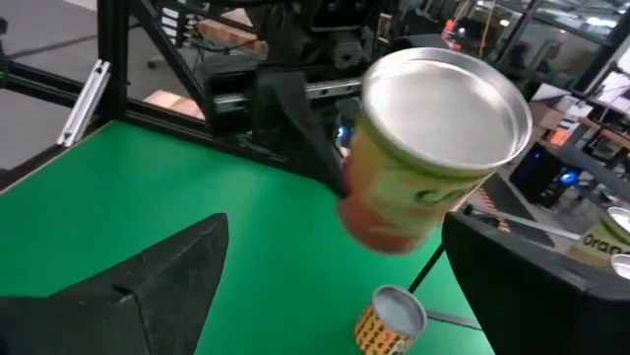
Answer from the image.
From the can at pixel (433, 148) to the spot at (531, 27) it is 457 cm.
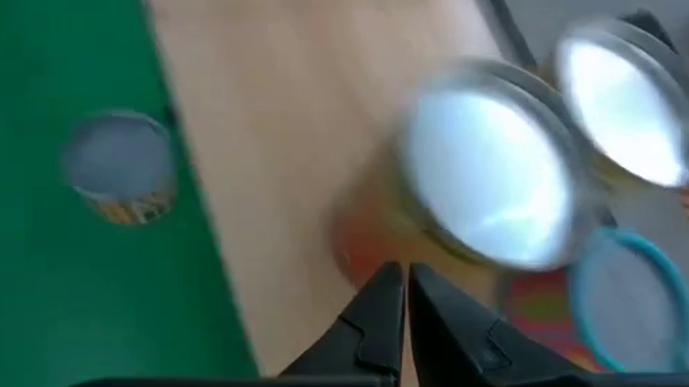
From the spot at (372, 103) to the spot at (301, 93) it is 4 cm.
